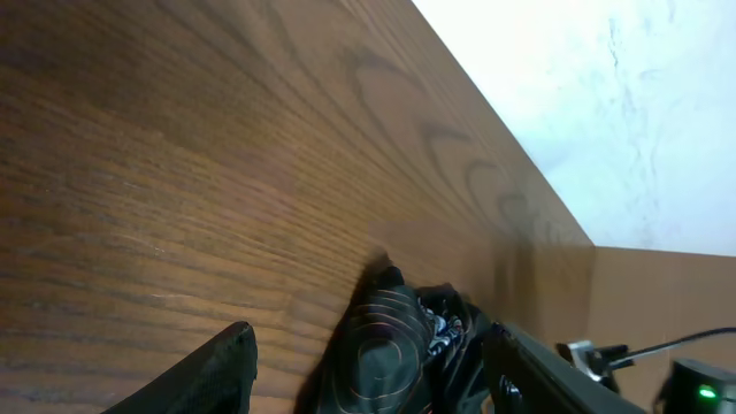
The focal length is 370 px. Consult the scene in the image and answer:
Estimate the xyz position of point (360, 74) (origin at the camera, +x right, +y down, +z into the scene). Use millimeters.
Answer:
(-8, -103, 287)

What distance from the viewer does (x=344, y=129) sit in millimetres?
274

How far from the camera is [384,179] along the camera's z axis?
1.022 feet

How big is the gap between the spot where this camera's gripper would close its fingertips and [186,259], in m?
0.132

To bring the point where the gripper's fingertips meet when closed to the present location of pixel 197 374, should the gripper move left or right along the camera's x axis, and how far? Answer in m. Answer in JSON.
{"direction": "left", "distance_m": 0.030}

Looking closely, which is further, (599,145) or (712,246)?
(712,246)

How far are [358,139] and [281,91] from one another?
0.243ft

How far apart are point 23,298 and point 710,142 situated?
0.630 m

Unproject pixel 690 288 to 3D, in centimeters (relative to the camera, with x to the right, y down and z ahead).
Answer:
(75.9, 19.1, 87.7)

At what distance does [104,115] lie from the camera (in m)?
0.161

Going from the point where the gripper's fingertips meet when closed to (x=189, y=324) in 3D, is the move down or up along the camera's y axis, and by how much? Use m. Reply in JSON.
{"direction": "down", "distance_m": 0.026}

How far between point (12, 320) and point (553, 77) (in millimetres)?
453

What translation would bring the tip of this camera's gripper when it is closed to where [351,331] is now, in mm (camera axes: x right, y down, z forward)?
(-13, 54, 169)

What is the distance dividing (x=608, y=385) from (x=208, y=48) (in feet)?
1.445

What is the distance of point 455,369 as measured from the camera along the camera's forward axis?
327 millimetres

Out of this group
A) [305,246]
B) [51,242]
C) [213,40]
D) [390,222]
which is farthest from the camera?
[390,222]

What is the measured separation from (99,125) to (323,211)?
0.136 m

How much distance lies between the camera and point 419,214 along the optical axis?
0.352m

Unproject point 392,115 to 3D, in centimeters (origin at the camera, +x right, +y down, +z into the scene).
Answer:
(1.9, -7.8, 31.8)

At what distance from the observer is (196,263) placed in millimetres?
192

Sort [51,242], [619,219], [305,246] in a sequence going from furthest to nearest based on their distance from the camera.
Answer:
[619,219]
[305,246]
[51,242]

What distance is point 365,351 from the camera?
25.2cm

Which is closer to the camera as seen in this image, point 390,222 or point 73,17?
point 73,17

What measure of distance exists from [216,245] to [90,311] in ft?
0.202

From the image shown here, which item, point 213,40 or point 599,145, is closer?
point 213,40

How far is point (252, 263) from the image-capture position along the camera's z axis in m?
0.218

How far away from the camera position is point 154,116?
0.578 ft
